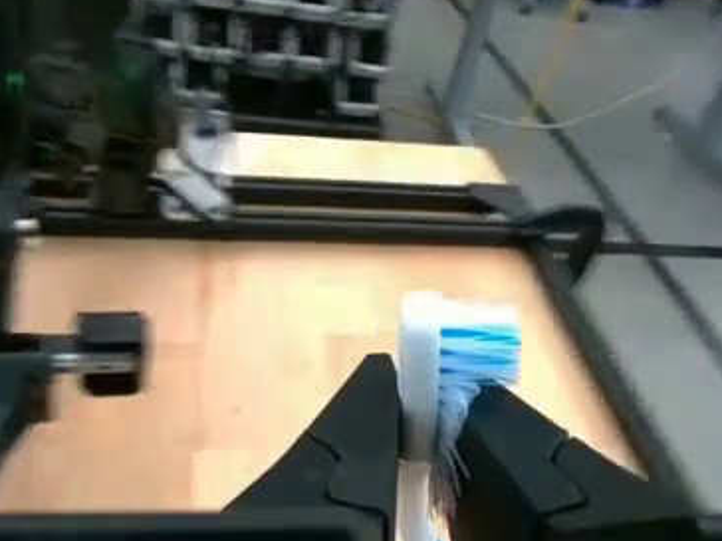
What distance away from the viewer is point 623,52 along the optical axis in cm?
363.5

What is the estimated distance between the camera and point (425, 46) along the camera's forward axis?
10.292ft

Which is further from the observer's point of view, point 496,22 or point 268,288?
point 496,22

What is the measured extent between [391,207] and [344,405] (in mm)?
537

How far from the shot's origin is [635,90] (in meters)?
3.229

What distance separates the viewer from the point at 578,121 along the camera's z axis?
283.9 cm

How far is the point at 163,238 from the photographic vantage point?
0.539 m

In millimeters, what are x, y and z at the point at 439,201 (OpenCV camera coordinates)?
(75, -67, 621)

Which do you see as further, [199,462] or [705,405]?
[705,405]

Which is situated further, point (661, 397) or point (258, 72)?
point (258, 72)

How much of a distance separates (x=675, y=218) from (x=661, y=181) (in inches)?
10.71

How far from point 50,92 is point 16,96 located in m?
0.066

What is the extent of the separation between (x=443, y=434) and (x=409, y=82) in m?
2.837

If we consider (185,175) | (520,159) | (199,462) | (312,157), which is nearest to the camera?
(199,462)

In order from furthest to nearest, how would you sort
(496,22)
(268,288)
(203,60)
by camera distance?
(496,22) → (203,60) → (268,288)

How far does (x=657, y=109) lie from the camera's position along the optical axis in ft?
10.107

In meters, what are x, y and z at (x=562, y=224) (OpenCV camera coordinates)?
(0.189, -0.043, 0.603)

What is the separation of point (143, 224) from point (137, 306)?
0.273 ft

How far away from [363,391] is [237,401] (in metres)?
0.359

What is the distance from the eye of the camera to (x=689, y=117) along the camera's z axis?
301.0 cm

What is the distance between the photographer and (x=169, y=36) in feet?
6.510

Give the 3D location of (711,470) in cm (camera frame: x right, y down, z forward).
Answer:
(81.2, 46.5, 148.6)

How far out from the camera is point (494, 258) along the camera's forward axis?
0.594 m
